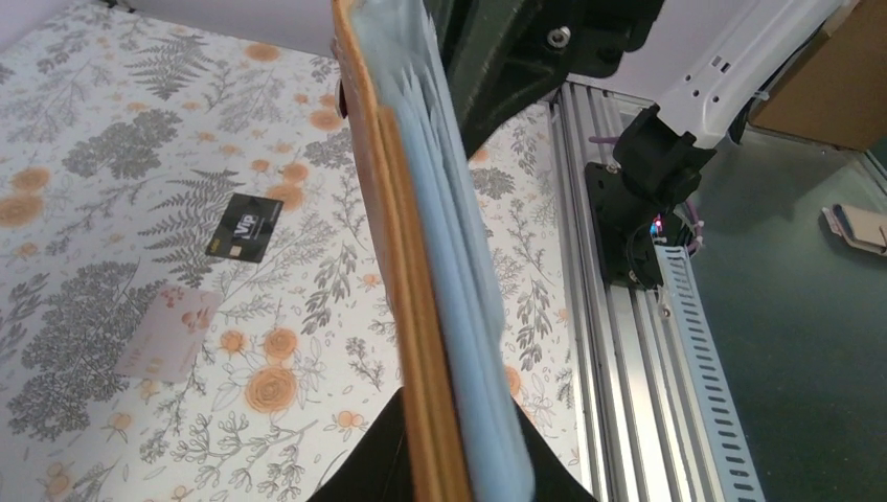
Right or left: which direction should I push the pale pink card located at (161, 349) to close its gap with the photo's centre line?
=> right
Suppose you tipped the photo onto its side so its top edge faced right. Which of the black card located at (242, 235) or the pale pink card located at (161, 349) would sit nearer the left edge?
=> the pale pink card
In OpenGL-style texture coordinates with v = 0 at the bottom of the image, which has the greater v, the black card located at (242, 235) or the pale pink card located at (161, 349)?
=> the black card
